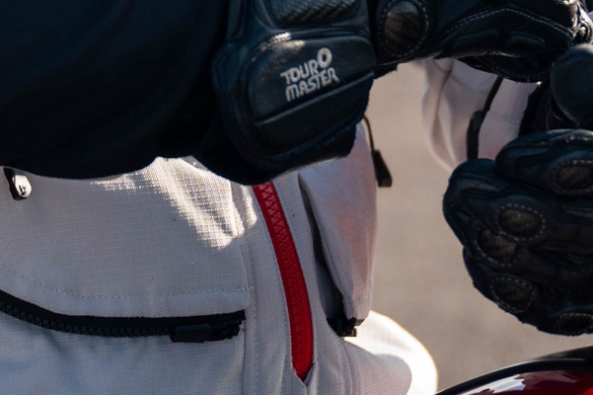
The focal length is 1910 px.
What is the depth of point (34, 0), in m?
0.990
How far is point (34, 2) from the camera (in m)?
0.990
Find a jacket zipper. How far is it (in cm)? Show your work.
Pixel: (288, 277)
Opposite edges: (268, 183), (306, 376)
Span in the image = √((306 − 268)² + (376 − 183)²) = 197 px
True span ≈ 12.9 cm
Distance from the camera = focal length × true span ÷ span in the image = 1910 × 12.9 ÷ 197 = 125.1 cm
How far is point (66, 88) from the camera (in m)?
0.997
